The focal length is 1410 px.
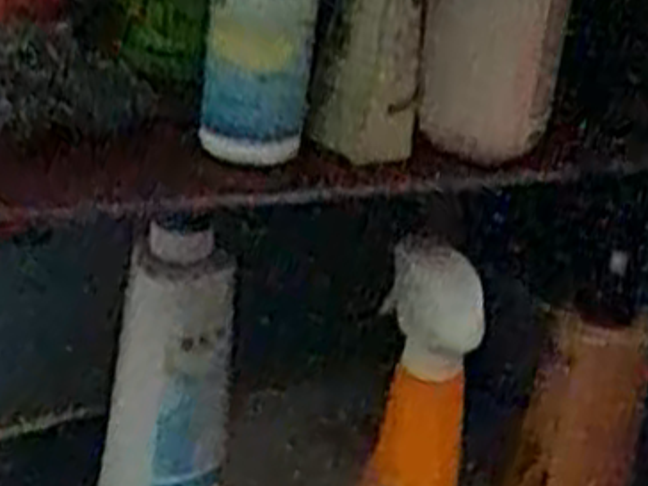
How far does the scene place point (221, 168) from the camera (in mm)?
657

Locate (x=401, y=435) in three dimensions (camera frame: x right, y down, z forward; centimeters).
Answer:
(4.2, 10.4, 76.6)

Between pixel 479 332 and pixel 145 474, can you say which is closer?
pixel 479 332

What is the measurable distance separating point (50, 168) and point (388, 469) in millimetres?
278

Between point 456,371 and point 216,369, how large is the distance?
0.583 ft

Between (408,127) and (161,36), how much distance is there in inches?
4.99

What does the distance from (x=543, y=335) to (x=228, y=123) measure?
23.6cm

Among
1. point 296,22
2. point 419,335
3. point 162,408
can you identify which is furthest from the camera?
point 162,408

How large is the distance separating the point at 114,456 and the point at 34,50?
29.0 cm

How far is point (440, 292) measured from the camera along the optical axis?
67.1 cm

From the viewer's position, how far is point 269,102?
2.095 ft

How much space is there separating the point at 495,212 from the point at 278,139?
0.131 metres

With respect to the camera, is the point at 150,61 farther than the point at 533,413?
No

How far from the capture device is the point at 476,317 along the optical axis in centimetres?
66.6

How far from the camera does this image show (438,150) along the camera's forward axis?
691 mm

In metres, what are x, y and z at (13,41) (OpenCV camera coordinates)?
(-0.139, -0.090, 0.633)

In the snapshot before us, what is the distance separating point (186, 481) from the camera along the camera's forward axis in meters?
0.831

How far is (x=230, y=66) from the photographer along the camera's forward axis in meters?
0.639

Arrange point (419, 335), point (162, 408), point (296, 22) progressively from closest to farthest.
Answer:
point (296, 22), point (419, 335), point (162, 408)

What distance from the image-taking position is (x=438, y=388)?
0.723 m

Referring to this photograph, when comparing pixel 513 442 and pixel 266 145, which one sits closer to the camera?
pixel 266 145

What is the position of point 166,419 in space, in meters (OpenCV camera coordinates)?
(-0.088, 0.099, 0.797)

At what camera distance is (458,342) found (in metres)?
0.684
